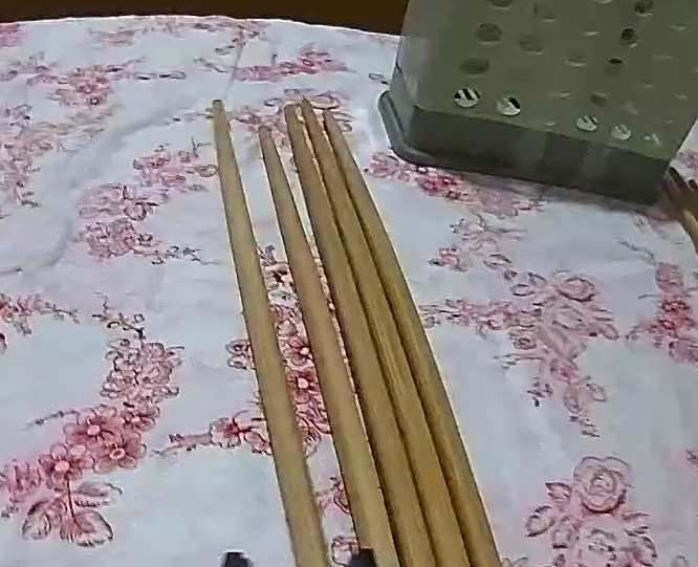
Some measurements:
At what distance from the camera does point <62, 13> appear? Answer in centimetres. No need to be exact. Roughly 124 cm.
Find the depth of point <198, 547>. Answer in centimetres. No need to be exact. Approximately 13 cm.
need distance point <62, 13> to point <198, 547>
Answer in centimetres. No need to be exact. 143 cm or so.
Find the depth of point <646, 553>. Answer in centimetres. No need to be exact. 14 cm from the camera.
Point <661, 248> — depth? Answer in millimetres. Roughly 256 mm.
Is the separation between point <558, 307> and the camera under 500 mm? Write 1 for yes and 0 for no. 1
